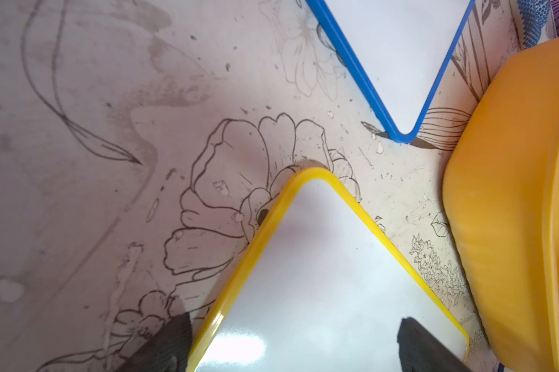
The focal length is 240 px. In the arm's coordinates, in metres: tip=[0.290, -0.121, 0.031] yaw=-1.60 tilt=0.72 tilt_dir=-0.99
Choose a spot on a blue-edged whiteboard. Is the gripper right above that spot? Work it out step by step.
Blue-edged whiteboard: at (393, 26)
Spot straight below the gripper: (267, 305)
Error right in the image ≈ 0.087 m
Error up in the image ≈ 0.143 m
Image right, in the arm's axes = (cos(yaw), sin(yaw)) = (cos(-1.60), sin(-1.60)) = (-0.029, -1.000)
Image up, in the arm's axes = (-sin(yaw), cos(yaw)) = (1.000, -0.029)
Move = error right × image right + error up × image up = 0.087 × (-0.029, -1.000) + 0.143 × (1.000, -0.029) = (0.140, -0.091) m
Target = tip + move = (0.290, -0.121) + (0.140, -0.091) = (0.430, -0.212) m
Length of the move = √(0.140² + (-0.091)²) = 0.167 m
Lined up (within 0.02 m)? 0.167 ≥ 0.02, so no
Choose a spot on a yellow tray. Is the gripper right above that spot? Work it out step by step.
Yellow tray: at (521, 182)
Spot straight below the gripper: (267, 305)
Error right in the image ≈ 0.153 m
Error up in the image ≈ 0.052 m
Image right, in the arm's axes = (cos(yaw), sin(yaw)) = (cos(-1.60), sin(-1.60)) = (-0.029, -1.000)
Image up, in the arm's axes = (-sin(yaw), cos(yaw)) = (1.000, -0.029)
Move = error right × image right + error up × image up = 0.153 × (-0.029, -1.000) + 0.052 × (1.000, -0.029) = (0.048, -0.155) m
Target = tip + move = (0.290, -0.121) + (0.048, -0.155) = (0.338, -0.276) m
Length of the move = √(0.048² + (-0.155)²) = 0.162 m
Lined up (within 0.02 m)? 0.162 ≥ 0.02, so no
